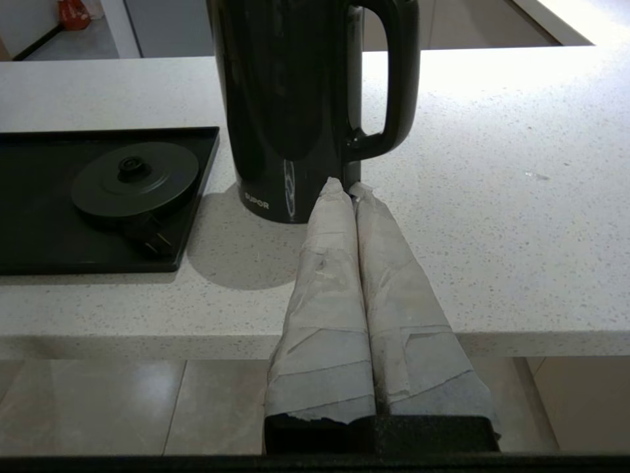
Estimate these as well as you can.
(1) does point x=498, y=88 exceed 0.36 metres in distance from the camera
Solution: Yep
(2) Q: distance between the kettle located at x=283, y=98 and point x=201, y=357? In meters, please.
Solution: Around 0.225 metres
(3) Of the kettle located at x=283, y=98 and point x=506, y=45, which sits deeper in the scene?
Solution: Point x=506, y=45
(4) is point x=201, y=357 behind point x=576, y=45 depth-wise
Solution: Nope
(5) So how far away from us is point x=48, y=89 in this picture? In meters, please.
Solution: Around 0.649 metres
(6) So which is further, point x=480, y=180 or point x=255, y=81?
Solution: Point x=480, y=180
